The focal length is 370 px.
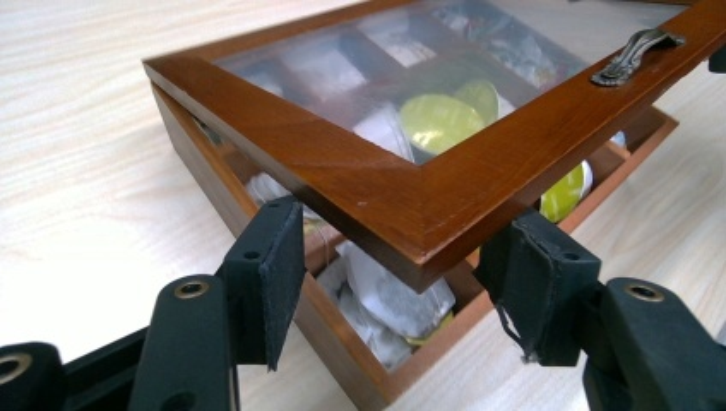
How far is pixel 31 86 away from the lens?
248mm

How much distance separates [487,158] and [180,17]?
0.330 m

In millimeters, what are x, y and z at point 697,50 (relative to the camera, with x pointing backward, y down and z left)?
(-141, -59, -129)

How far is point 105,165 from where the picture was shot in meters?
0.220

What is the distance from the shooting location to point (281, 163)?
0.316 ft

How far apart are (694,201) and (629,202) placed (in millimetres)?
57

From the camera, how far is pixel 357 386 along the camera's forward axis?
0.143 metres

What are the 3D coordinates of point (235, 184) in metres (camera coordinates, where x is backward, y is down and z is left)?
(-0.160, -0.009, 0.054)

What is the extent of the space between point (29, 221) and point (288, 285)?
0.192 meters

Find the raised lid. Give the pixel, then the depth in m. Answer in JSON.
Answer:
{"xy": [386, 184], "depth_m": 0.088}

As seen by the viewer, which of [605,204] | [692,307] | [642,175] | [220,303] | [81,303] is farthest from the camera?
[642,175]

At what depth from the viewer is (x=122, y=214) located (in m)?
0.203

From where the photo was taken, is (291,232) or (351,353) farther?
(351,353)

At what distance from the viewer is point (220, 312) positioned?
0.202 ft

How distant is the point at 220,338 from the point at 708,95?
1.604 ft

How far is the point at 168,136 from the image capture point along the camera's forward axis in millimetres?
225

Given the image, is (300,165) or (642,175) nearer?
(300,165)

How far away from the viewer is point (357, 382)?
14.0 cm
